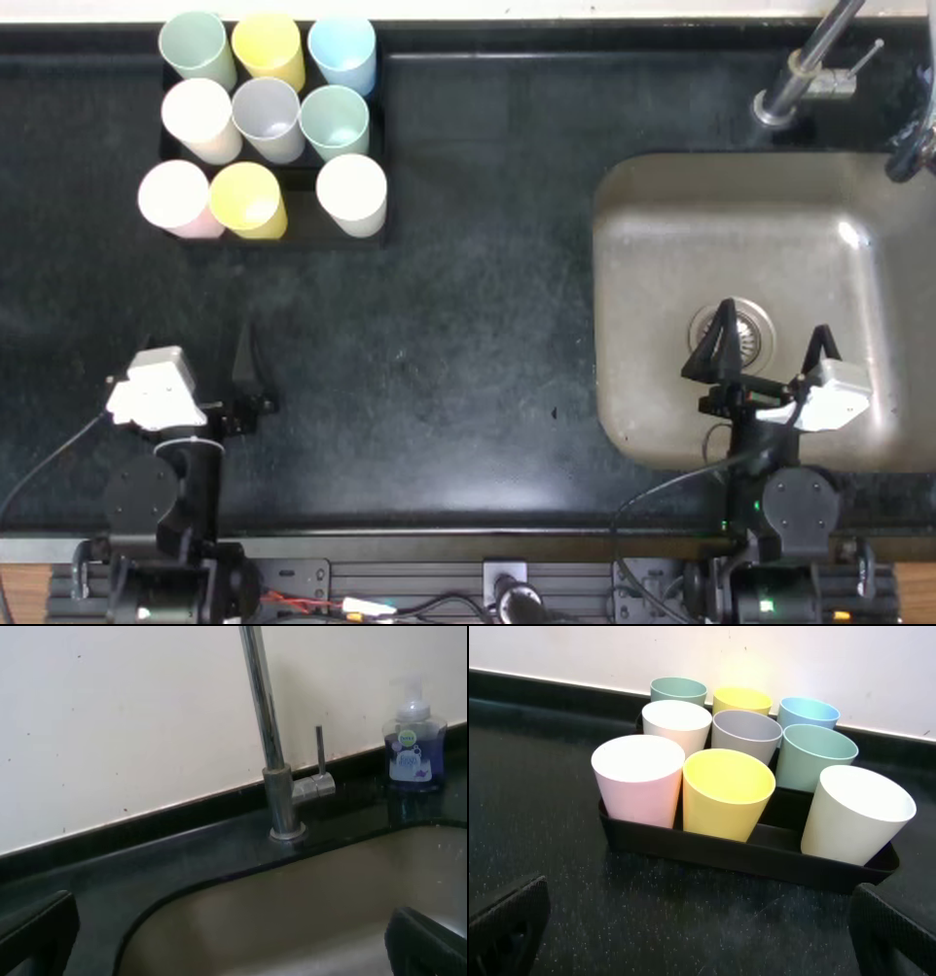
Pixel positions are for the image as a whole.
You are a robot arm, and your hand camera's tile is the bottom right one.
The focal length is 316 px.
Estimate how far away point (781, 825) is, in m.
0.34
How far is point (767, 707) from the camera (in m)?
0.38
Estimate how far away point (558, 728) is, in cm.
47.8
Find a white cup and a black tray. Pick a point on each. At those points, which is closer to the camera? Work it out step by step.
White cup: at (856, 813), depth ≈ 23.0 cm
Black tray: at (747, 852), depth ≈ 26.3 cm
Compare the depths: 23.0 < 26.3
Answer: white cup
